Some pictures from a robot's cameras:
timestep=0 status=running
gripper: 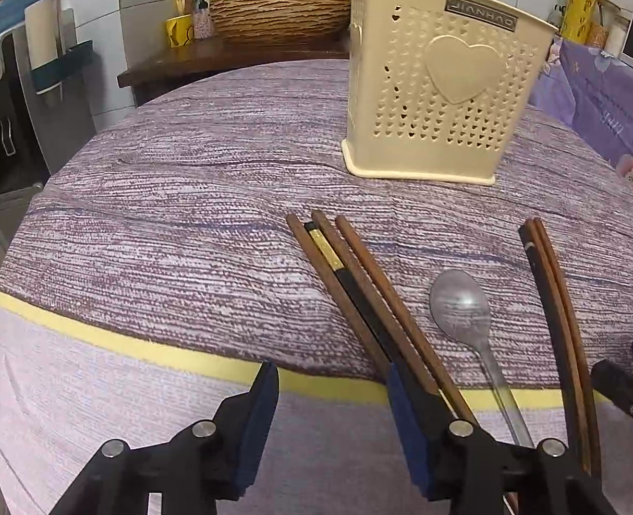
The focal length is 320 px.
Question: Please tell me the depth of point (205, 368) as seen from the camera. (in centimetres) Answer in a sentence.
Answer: From the viewpoint of this photo, point (205, 368) is 13.5 cm away.

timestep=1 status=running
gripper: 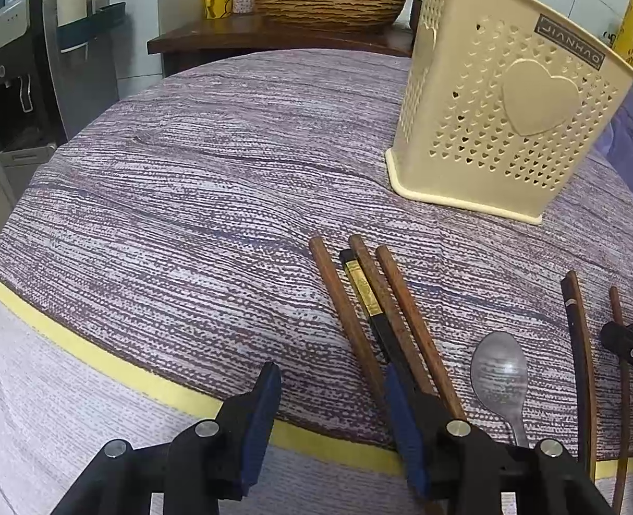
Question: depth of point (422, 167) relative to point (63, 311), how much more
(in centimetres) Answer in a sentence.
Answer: Seen from the camera, point (422, 167) lies further off than point (63, 311) by about 6.0 cm.

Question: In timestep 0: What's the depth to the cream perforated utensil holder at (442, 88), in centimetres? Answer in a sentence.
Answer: The estimated depth of the cream perforated utensil holder at (442, 88) from the camera is 18.2 cm.

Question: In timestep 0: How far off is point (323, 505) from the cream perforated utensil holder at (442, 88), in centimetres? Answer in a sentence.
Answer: Point (323, 505) lies at a distance from the cream perforated utensil holder at (442, 88) of about 24.2 cm.

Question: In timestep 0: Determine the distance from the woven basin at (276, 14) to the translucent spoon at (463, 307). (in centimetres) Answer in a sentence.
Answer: A straight line from the woven basin at (276, 14) to the translucent spoon at (463, 307) would be 72.2 cm long.

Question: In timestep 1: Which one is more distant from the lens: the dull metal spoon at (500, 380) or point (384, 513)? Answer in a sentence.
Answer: Looking at the dull metal spoon at (500, 380) and point (384, 513), the one further back is the dull metal spoon at (500, 380).

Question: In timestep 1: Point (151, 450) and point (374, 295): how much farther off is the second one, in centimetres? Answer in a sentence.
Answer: With point (151, 450) set to zero depth, point (374, 295) sits at 8.8 cm.

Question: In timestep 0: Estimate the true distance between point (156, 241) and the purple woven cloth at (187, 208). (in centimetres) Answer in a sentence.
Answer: The distance of point (156, 241) from the purple woven cloth at (187, 208) is about 3.5 cm.

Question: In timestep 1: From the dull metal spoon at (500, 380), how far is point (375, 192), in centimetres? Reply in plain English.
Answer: Straight-line distance, the dull metal spoon at (500, 380) to point (375, 192): 13.5 cm.

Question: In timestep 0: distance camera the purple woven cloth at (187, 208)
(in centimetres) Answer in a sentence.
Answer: The scene depth at the purple woven cloth at (187, 208) is 21.0 cm.

